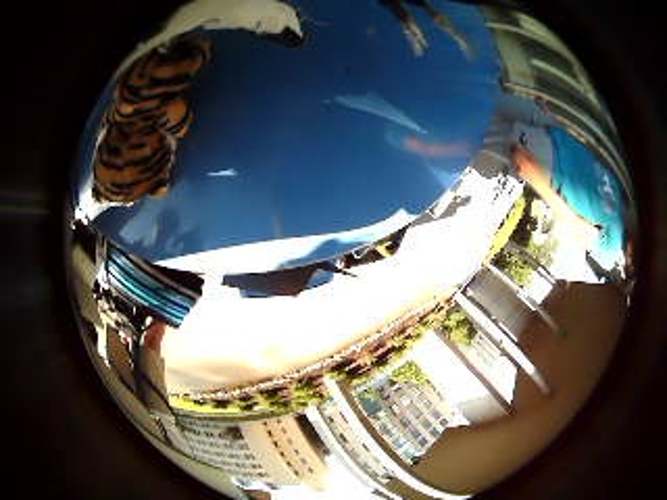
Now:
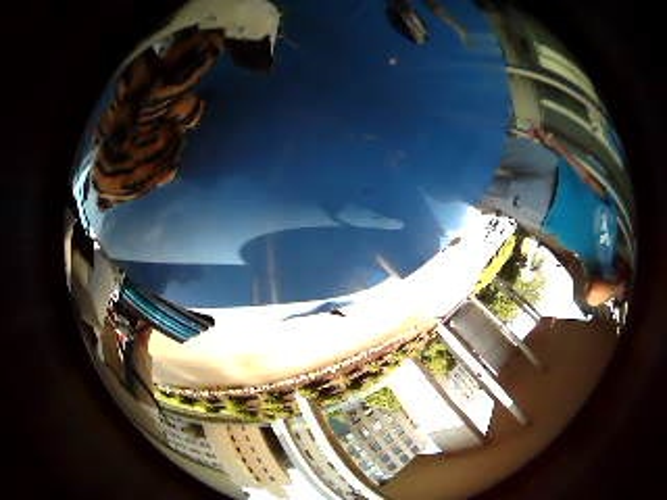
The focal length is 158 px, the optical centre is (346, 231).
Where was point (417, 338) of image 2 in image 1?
[436, 309]
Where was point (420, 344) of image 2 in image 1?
[439, 315]
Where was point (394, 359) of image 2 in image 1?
[416, 331]
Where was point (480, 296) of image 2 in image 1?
[495, 262]
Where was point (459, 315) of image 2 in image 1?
[476, 282]
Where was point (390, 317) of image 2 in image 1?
[408, 289]
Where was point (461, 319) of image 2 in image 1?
[478, 286]
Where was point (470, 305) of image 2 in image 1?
[485, 271]
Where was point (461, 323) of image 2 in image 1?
[478, 291]
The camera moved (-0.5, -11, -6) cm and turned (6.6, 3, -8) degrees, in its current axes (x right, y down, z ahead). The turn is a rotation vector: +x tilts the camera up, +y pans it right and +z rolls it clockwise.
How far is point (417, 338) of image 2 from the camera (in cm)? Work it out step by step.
In image 1: (436, 309)
Lens distortion: too large to triangulate
Estimated depth ≈ 531.9 cm
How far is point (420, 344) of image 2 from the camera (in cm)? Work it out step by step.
In image 1: (439, 315)
Lens distortion: too large to triangulate
Estimated depth ≈ 543.7 cm
